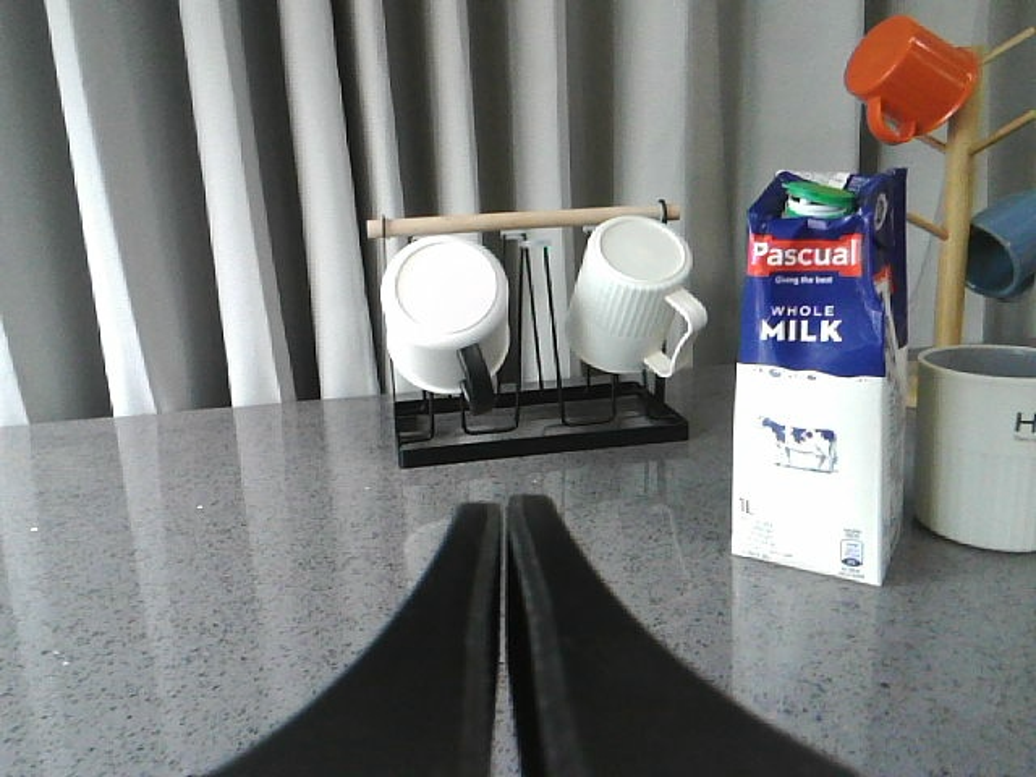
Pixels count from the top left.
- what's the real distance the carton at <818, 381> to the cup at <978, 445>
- 9.9 cm.
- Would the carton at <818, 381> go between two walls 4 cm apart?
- No.
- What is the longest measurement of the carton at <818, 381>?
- 20.6 cm.
